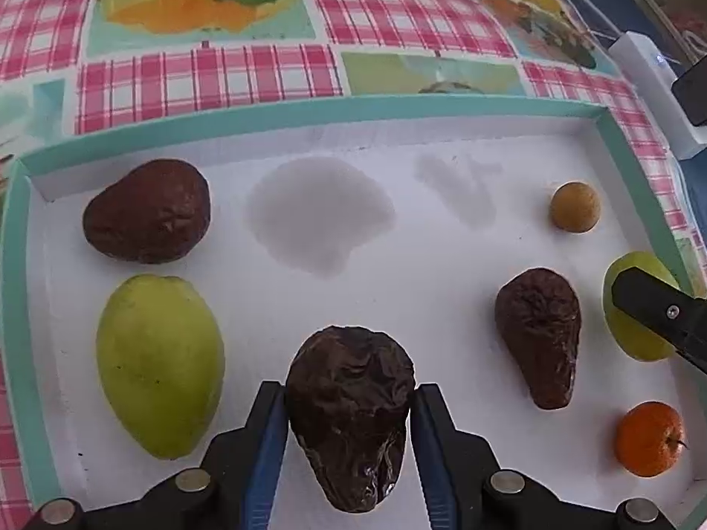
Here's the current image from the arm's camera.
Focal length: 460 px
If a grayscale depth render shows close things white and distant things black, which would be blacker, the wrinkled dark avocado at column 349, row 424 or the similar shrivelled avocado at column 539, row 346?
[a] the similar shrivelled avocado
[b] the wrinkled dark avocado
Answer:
[a]
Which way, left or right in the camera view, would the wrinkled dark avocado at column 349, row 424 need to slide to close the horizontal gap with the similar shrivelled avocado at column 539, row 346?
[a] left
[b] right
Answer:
[b]
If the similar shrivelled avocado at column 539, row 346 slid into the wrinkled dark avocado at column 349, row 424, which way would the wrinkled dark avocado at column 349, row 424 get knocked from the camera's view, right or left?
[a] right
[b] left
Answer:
[b]
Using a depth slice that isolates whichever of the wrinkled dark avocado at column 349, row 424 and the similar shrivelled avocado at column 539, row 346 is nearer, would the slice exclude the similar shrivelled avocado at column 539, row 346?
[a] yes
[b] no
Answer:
[a]
